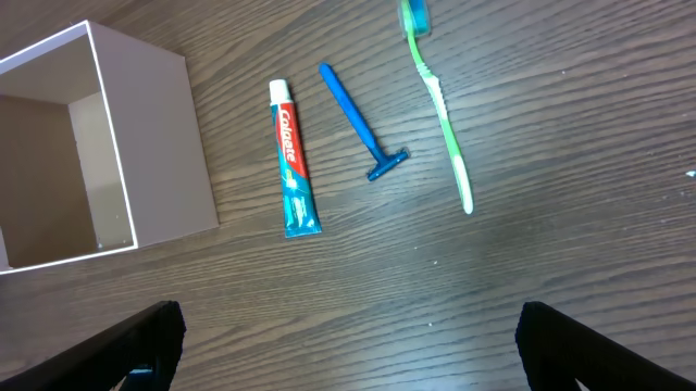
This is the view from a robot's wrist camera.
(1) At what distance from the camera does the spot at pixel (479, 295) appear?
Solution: approx. 30.2 cm
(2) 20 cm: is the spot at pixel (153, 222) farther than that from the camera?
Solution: yep
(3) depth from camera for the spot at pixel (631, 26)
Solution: approx. 25.5 cm
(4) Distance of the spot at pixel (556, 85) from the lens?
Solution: approx. 27.2 cm
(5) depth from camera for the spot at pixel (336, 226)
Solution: approx. 33.7 cm
